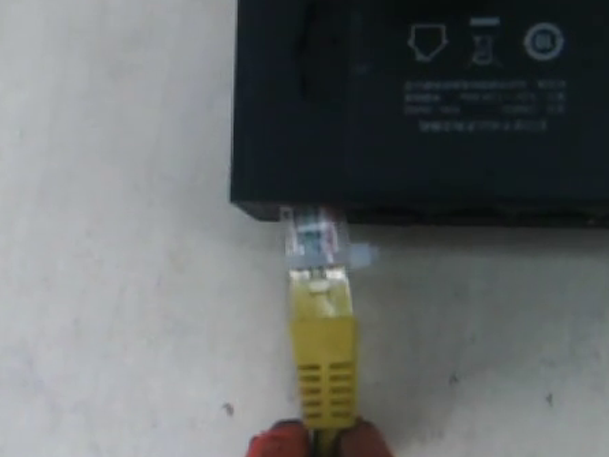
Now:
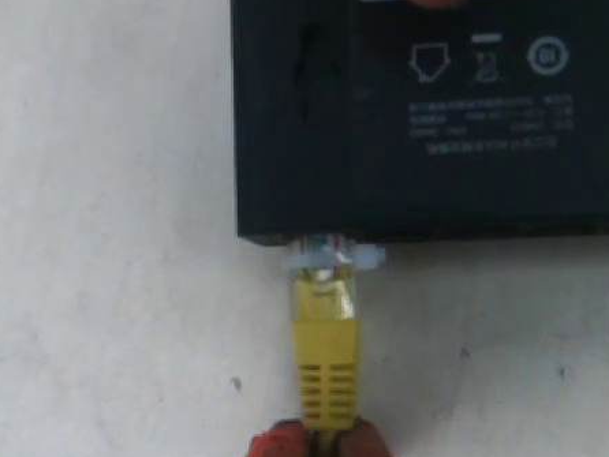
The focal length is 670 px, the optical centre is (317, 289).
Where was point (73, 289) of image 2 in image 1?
[67, 316]
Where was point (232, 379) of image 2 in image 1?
[225, 405]
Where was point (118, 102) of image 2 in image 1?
[112, 131]
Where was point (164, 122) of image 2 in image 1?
[158, 150]
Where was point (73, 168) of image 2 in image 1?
[67, 196]
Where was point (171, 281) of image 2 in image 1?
[164, 308]
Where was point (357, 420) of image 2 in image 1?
on the gripper
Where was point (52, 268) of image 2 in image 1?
[47, 294]
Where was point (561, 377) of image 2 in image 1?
[550, 403]
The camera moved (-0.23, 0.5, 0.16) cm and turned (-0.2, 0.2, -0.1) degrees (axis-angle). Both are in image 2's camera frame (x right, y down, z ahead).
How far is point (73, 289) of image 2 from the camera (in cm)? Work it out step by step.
Same point in image 1: (67, 316)
Lens distortion: small
Corrected for the turn = (67, 316) rotated by (0.2, -0.2, 0.1) degrees = (64, 313)
Parallax in y = 313 - 289 = 24 px
Pixels from centre = 313 - 289 = 24 px
Depth = (focal length × move down - pixels from centre × move ahead) / parallax = (670 × 0.5 - 24 × 0.16) / 24 = (335 - 3.84) / 24 = 331.16 / 24 = 13.8 cm
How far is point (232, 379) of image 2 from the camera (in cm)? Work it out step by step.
Same point in image 1: (225, 405)
Lens distortion: small
Corrected for the turn = (225, 405) rotated by (0.2, -0.2, 0.1) degrees = (222, 402)
Parallax in y = 402 - 379 = 23 px
Pixels from centre = 402 - 289 = 113 px
Depth = (focal length × move down - pixels from centre × move ahead) / parallax = (670 × 0.5 - 113 × 0.16) / 23 = (335 - 18.08) / 23 = 316.92 / 23 = 13.8 cm
